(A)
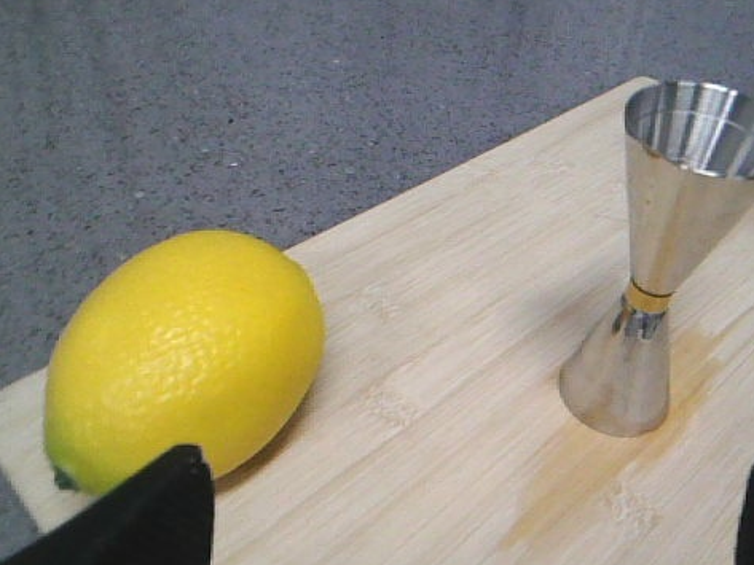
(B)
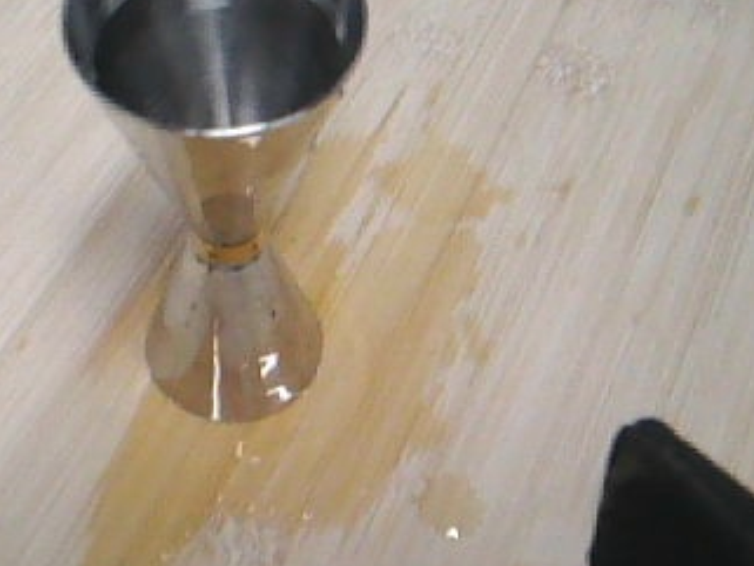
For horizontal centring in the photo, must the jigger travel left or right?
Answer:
right
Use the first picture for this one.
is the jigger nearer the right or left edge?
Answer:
right
